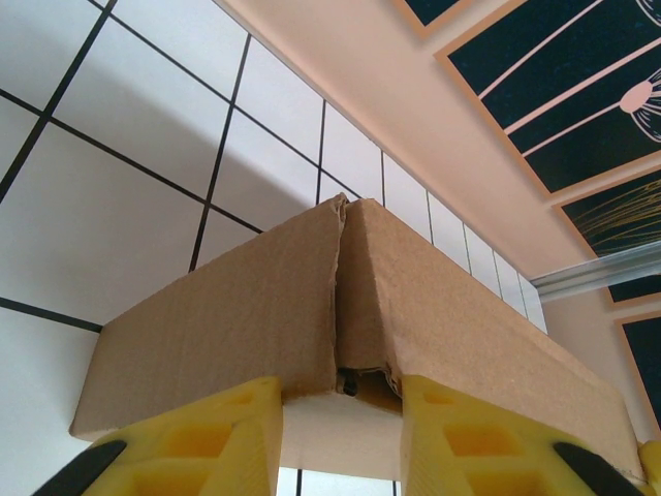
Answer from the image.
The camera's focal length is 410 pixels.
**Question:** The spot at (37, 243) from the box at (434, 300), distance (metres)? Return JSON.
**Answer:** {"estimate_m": 0.186}

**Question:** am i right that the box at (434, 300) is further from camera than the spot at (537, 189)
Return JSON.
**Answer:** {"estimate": false}

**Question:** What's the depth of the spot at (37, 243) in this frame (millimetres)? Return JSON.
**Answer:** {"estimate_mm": 192}

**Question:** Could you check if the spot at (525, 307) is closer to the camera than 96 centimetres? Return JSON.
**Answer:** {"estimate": true}

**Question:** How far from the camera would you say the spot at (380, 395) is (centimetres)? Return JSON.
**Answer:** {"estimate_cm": 8.8}

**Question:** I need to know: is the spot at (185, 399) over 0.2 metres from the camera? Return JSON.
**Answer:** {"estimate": false}

